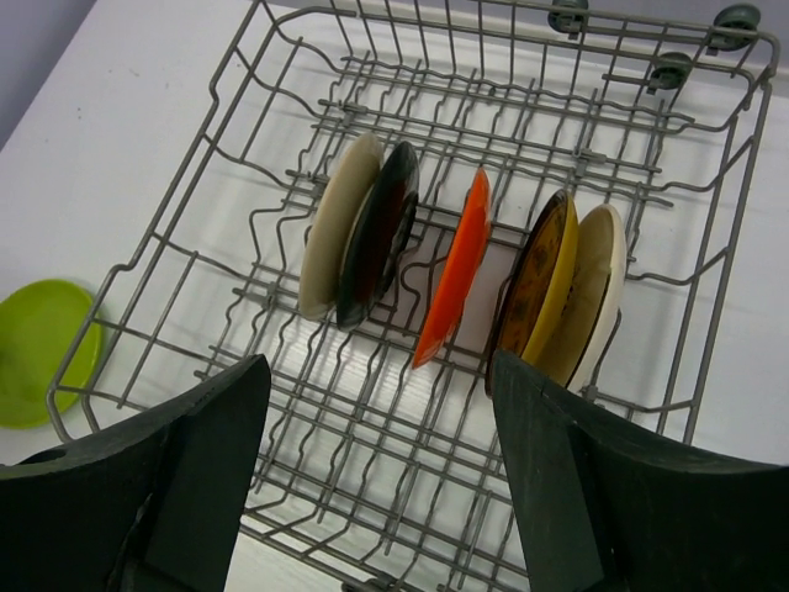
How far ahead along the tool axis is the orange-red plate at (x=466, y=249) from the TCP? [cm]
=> 12.4 centimetres.
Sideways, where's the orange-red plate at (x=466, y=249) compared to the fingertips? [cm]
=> Right by 4.6 centimetres.
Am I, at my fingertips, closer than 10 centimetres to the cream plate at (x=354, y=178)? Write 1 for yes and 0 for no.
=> 0
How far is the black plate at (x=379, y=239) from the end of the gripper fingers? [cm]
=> 17.2 centimetres.
